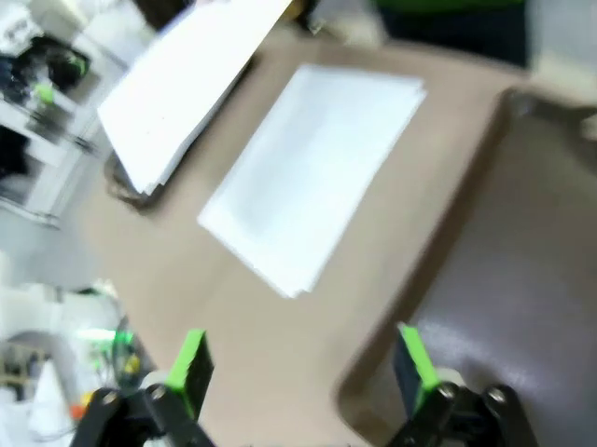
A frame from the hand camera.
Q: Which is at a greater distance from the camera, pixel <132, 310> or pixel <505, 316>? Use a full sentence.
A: Given pixel <132, 310> and pixel <505, 316>, the farther one from the lens is pixel <132, 310>.
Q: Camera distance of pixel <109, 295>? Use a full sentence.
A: Along the camera's viewing axis, pixel <109, 295> is 789 mm out.
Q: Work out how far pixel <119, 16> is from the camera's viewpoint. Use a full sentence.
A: The depth at pixel <119, 16> is 2922 mm.
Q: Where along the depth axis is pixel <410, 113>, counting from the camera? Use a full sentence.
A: Pixel <410, 113> is at a depth of 375 mm.
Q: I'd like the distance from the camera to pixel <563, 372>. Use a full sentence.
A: The image puts pixel <563, 372> at a depth of 199 mm.
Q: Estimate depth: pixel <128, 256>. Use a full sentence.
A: Along the camera's viewing axis, pixel <128, 256> is 582 mm out.
